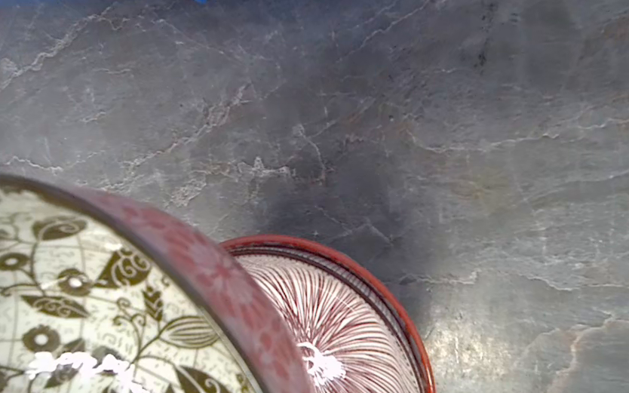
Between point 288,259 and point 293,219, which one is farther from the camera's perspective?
point 293,219

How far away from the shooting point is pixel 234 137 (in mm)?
245

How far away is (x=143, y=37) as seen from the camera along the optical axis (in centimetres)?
24.9

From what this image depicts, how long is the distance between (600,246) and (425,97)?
94mm

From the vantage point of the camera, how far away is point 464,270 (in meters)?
0.230

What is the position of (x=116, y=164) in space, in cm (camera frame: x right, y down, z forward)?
(-10.2, -1.6, 26.2)

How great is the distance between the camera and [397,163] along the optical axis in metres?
0.230

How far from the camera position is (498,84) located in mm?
216

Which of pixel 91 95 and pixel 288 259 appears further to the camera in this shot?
pixel 91 95

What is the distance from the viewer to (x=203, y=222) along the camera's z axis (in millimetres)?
255

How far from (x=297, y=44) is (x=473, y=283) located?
0.128 metres

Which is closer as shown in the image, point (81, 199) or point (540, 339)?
point (81, 199)

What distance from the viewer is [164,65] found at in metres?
0.248

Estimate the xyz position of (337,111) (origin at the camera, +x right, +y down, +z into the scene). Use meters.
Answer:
(0.010, -0.036, 0.233)

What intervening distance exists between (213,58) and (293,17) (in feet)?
0.139

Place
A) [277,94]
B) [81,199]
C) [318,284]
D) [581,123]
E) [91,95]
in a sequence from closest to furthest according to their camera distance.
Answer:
[81,199], [318,284], [581,123], [277,94], [91,95]

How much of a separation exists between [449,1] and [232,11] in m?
0.097

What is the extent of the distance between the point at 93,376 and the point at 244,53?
149mm

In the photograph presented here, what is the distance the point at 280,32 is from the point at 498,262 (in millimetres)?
137

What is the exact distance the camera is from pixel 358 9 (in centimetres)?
22.5

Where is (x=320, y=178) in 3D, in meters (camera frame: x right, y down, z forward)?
(0.003, -0.008, 0.239)

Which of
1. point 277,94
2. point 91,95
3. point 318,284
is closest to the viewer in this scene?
point 318,284

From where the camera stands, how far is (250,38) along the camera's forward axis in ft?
0.777
